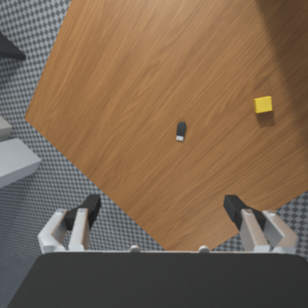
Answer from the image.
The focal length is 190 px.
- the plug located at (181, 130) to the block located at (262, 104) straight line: 157 millimeters
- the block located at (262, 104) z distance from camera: 351 millimeters
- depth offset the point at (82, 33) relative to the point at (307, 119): 70 millimeters
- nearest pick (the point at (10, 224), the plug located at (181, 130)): The plug located at (181, 130)
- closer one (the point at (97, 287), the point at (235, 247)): The point at (97, 287)
